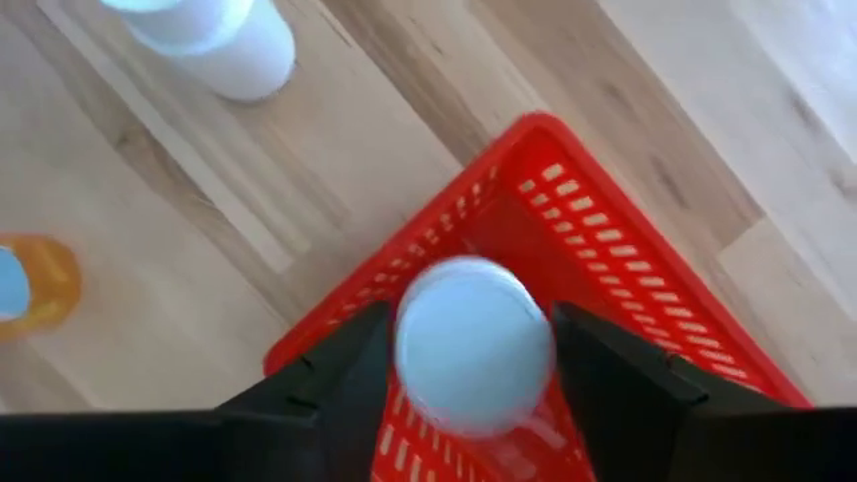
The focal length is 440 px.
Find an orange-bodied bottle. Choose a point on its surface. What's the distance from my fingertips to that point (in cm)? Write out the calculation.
Where the fingertips would meet: at (477, 316), depth ≈ 10.9 cm
Orange-bodied bottle: at (34, 284), depth ≈ 15.7 cm
Forward = object depth - fingertip depth = 15.7 - 10.9 = 4.8 cm
Right of the fingertips ≈ -15.7 cm
Down from the fingertips ≈ -0.3 cm
Straight-line distance = sqrt(forward^2 + right^2 + down^2) = sqrt(4.8^2 + (-15.7)^2 + (-0.3)^2) = 16.4 cm
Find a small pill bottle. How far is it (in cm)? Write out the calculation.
Pixel: (470, 342)
Edges: (420, 273), (520, 422)
Size in pixels = sqrt((520 - 420)^2 + (422 - 273)^2) = 179 px
Real size ≈ 4.1 cm
Distance from the camera = focal length * real size / size in pixels = 440 * 4.1 / 179 = 10.1 cm
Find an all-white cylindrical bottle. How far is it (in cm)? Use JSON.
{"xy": [214, 34], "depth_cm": 12.5}
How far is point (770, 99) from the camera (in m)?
0.186
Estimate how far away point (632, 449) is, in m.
0.071
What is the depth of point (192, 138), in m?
0.178
